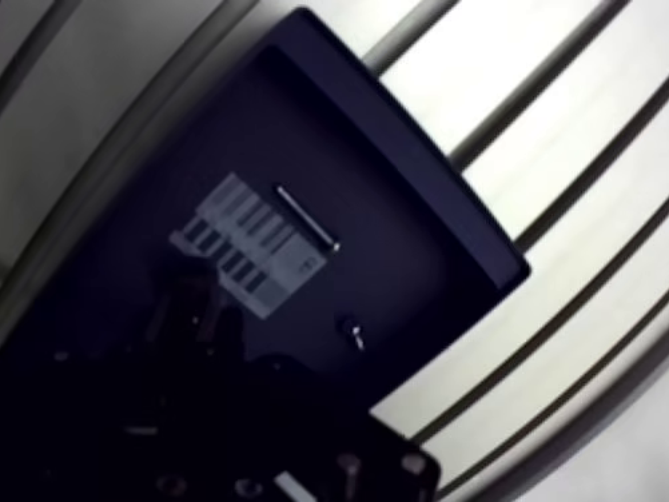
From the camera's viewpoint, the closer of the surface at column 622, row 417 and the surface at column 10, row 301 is the surface at column 10, row 301.
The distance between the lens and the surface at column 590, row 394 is twenty-six centimetres.
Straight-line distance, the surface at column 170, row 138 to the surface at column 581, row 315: twenty-one centimetres.
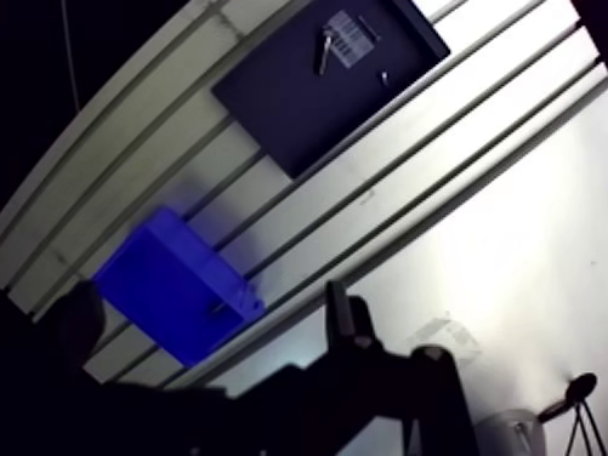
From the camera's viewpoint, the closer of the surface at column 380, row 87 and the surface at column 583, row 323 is the surface at column 380, row 87.
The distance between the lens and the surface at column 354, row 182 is fifty centimetres.
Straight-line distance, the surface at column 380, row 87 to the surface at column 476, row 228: nineteen centimetres.
